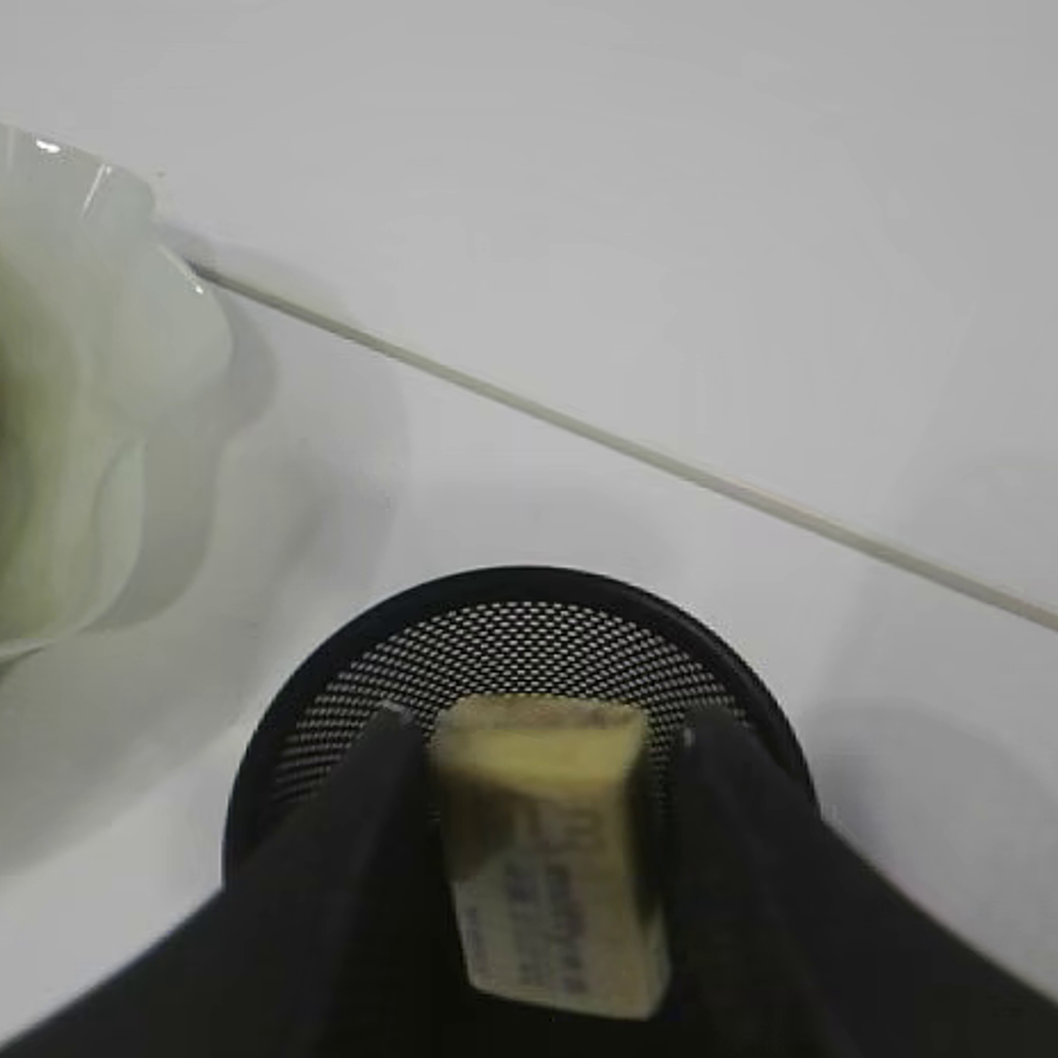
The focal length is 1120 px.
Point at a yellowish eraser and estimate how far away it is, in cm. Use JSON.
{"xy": [541, 776], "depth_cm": 10.7}
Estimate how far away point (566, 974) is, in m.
0.112
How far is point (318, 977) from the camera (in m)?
0.072
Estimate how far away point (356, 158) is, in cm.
41.7
